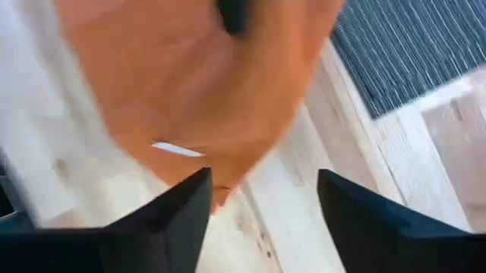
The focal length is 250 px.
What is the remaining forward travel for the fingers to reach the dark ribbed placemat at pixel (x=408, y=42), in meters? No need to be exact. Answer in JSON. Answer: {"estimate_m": 0.13}
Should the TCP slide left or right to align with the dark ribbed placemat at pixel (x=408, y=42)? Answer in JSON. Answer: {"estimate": "right"}
